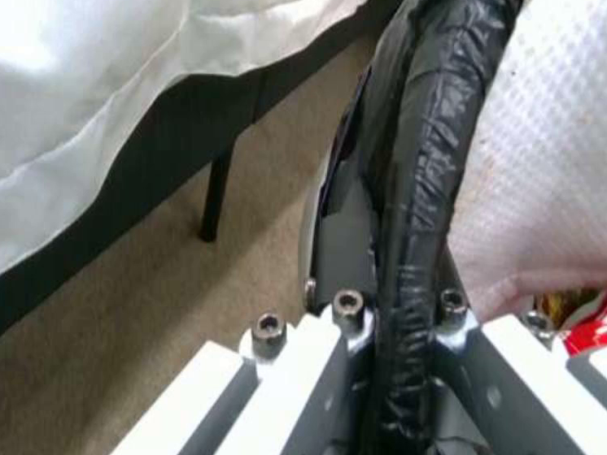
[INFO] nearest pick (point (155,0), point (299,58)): point (155,0)
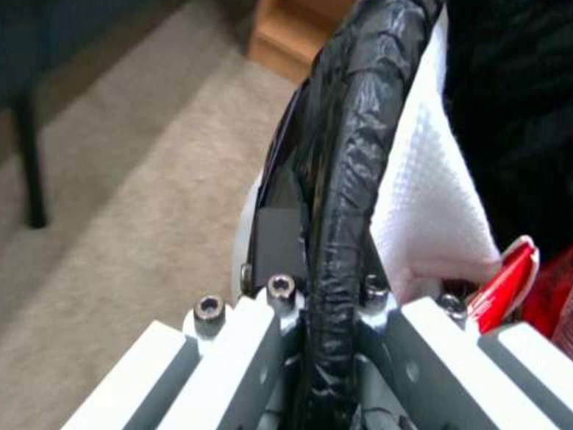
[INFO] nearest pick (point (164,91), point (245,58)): point (164,91)
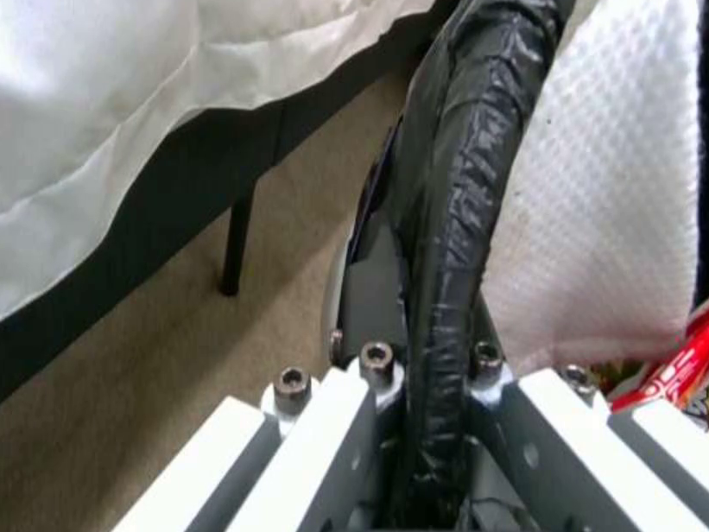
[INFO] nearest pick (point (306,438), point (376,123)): point (306,438)
